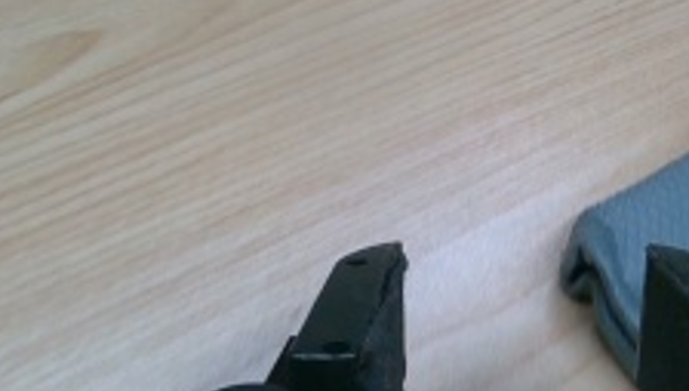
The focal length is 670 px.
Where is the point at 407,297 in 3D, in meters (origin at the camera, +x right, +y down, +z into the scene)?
(0.013, 0.021, 0.135)

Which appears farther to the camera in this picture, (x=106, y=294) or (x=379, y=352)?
(x=106, y=294)

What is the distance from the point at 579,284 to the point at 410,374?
41 mm

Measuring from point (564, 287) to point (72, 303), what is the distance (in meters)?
0.097

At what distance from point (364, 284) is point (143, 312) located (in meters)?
0.061

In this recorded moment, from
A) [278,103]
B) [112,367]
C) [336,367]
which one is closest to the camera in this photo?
[336,367]

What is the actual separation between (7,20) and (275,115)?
2.71 inches

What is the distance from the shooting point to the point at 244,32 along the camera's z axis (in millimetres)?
180

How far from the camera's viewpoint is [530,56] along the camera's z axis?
179mm

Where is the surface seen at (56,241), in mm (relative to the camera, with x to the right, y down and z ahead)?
(-55, 10, 141)

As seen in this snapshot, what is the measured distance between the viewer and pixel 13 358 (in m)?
0.125

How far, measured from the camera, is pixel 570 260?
13.7 cm

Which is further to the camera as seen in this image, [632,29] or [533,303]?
[632,29]

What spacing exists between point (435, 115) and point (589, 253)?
0.054 m

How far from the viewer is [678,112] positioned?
16.9 cm

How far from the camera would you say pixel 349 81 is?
171 millimetres

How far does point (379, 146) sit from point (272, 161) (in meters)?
0.025

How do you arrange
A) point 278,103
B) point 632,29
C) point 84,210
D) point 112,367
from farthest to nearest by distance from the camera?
point 632,29, point 278,103, point 84,210, point 112,367

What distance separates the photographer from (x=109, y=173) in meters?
0.151

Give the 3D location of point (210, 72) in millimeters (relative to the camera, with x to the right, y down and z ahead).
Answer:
(-31, -29, 170)

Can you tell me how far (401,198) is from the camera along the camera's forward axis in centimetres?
14.9

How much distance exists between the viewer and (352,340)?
7.4 centimetres

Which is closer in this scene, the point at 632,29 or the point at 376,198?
the point at 376,198
